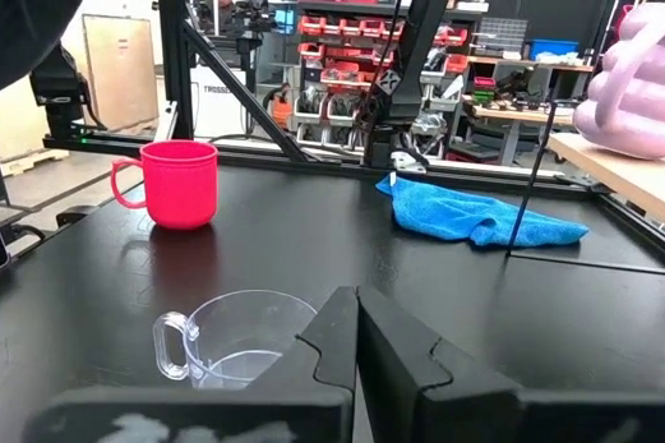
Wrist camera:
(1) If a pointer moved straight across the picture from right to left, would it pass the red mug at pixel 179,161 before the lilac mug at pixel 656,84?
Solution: no
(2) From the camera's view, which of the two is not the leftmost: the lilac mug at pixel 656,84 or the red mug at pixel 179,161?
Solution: the lilac mug
